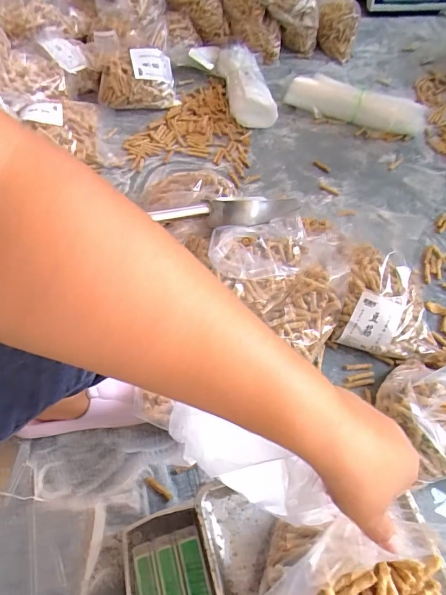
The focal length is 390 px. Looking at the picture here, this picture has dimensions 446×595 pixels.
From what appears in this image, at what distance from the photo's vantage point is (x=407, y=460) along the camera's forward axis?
0.793 ft

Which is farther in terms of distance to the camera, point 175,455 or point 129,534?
point 175,455

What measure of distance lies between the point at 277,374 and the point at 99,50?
42.15 inches

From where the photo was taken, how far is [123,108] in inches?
38.19

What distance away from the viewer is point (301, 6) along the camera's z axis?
1.080 m

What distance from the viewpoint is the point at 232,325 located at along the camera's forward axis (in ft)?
0.643

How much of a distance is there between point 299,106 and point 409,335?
0.685m

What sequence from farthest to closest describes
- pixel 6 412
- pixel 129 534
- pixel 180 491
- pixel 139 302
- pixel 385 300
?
pixel 385 300 > pixel 180 491 > pixel 129 534 > pixel 6 412 > pixel 139 302

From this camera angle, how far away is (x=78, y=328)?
17.4cm

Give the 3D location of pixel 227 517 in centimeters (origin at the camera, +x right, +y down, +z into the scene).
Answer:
(0.5, 24.6, 43.5)

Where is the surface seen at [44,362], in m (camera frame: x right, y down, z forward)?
(-0.116, 0.042, 0.253)

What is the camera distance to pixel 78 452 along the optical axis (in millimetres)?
564

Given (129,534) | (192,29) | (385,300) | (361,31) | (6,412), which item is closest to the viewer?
(6,412)

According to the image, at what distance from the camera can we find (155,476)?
551 millimetres

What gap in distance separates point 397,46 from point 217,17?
0.602 metres

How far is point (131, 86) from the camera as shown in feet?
3.056

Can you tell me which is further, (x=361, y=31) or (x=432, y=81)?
(x=361, y=31)

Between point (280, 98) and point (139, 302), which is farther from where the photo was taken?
point (280, 98)

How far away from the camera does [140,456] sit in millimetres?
568

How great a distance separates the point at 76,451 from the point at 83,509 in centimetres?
7.7

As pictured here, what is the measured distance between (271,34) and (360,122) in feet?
1.259

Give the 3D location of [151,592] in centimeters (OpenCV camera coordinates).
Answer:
(-8.4, 34.2, 45.1)

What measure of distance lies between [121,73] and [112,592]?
1.014 m
